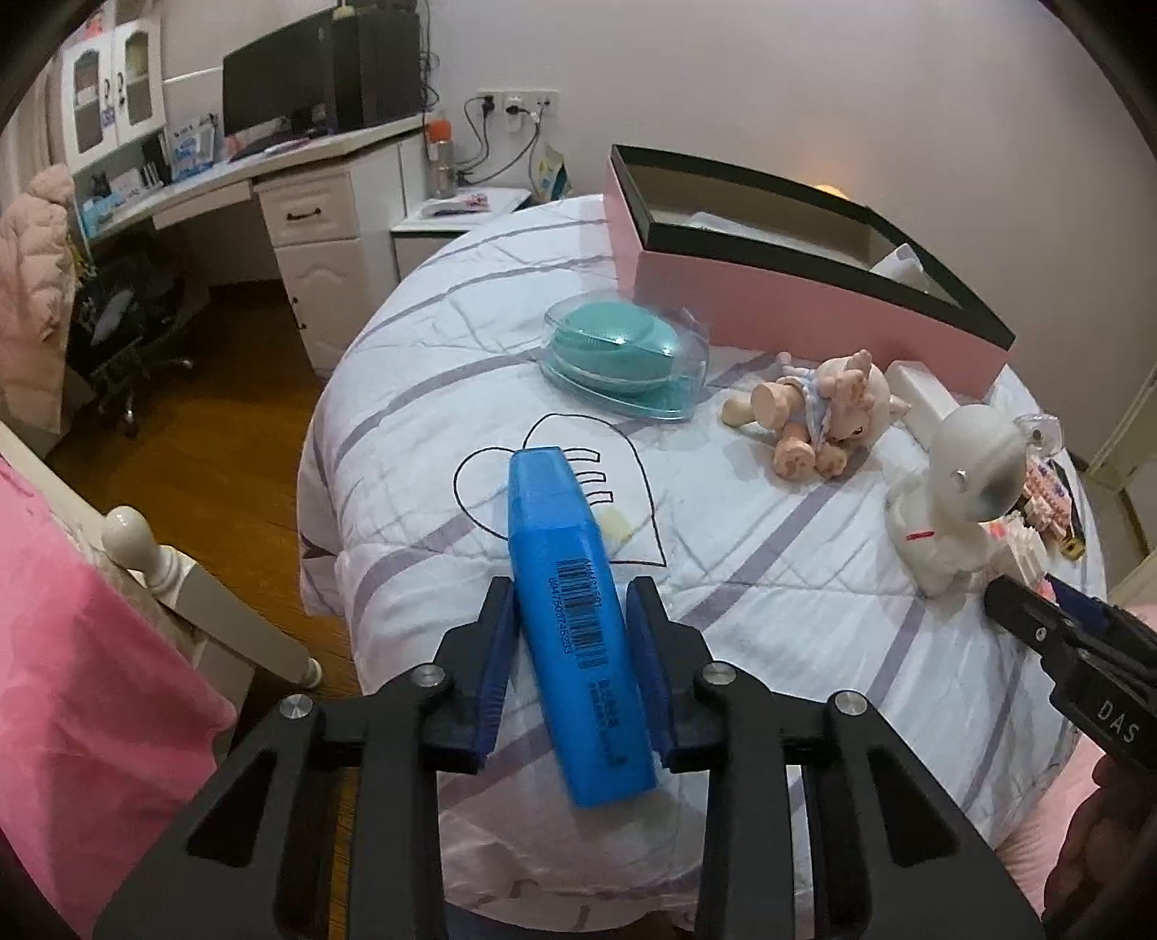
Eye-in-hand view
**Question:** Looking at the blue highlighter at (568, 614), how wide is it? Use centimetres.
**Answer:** The blue highlighter at (568, 614): about 2.5 cm.

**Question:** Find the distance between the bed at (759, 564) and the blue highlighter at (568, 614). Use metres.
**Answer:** approx 0.066 m

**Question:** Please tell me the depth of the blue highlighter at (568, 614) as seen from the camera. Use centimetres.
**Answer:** Estimated at 10.6 cm.

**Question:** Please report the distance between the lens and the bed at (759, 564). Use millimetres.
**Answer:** Maybe 131 mm.

